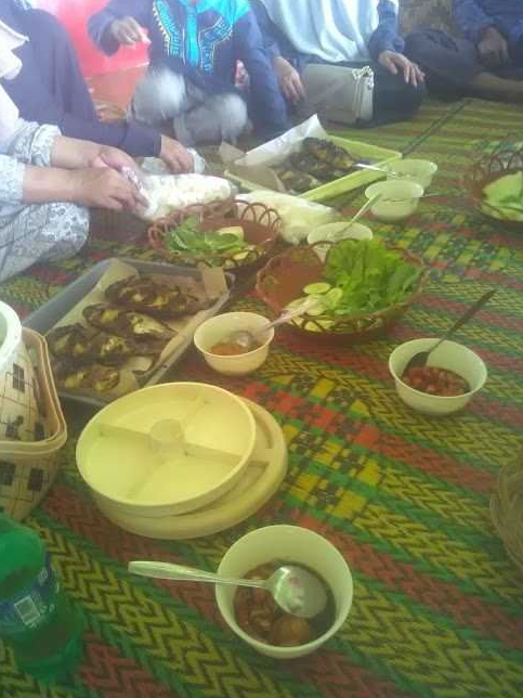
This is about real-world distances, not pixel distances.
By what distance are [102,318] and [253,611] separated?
679 millimetres

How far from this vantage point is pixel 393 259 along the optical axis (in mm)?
1094

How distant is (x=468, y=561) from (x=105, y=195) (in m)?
1.27

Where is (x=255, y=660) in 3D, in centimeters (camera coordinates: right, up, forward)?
(-1, -36, 65)

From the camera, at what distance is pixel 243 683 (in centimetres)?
63

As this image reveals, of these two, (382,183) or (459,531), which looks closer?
(459,531)

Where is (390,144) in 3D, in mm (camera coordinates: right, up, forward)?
(523, 829, 2257)

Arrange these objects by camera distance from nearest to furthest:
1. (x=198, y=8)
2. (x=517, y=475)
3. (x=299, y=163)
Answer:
(x=517, y=475)
(x=299, y=163)
(x=198, y=8)

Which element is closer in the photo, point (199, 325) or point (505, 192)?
point (199, 325)

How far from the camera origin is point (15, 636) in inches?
23.0

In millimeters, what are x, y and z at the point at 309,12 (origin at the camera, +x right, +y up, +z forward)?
(251, 1775, 2931)

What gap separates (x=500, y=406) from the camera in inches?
36.9

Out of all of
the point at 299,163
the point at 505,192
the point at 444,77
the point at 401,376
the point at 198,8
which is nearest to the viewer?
the point at 401,376

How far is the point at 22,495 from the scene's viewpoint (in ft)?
2.63

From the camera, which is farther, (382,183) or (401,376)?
(382,183)

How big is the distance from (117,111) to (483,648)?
246cm

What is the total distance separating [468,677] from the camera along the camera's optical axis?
0.61 m

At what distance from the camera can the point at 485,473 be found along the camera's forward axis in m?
0.83

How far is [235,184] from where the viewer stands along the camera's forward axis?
1811 millimetres

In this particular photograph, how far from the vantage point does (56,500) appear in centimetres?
87

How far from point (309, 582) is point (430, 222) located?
1179 millimetres

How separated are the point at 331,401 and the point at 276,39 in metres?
2.60

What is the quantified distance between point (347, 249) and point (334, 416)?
14.9 inches
